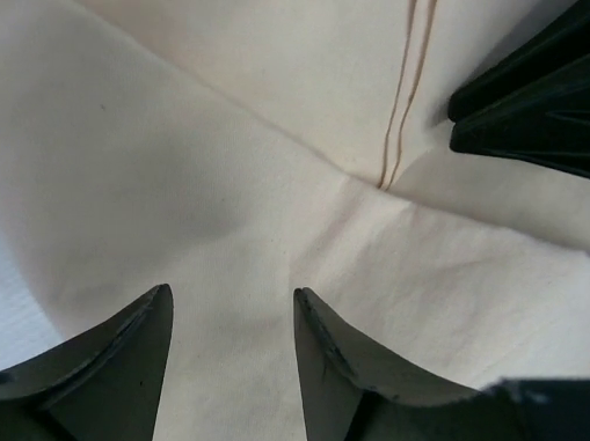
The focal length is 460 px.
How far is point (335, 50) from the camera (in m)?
0.173
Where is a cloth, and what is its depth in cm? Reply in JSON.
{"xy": [150, 133], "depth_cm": 15.8}
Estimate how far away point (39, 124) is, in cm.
14.3
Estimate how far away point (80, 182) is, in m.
0.155
